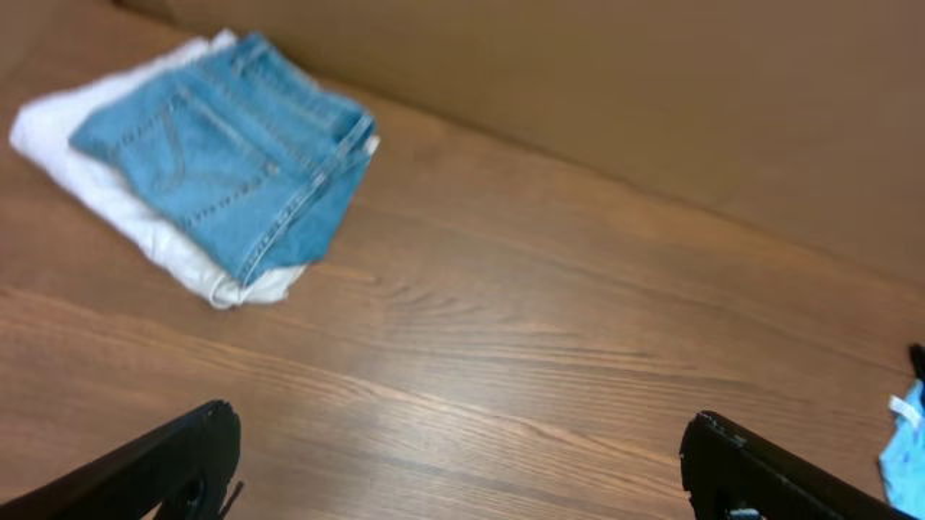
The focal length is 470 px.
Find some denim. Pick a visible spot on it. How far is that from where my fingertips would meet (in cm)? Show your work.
Where the fingertips would meet: at (459, 427), depth ~ 9.5 cm
Denim: at (233, 143), depth ~ 49.7 cm
Forward = object depth - fingertip depth = 49.7 - 9.5 = 40.2 cm
Right of the fingertips ~ -24.5 cm
Down from the fingertips ~ -15.9 cm
Distance = sqrt(forward**2 + right**2 + down**2) = sqrt(40.2**2 + (-24.5)**2 + (-15.9)**2) = 49.7 cm
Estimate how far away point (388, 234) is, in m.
0.588
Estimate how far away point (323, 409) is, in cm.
50.3
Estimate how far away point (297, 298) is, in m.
0.535
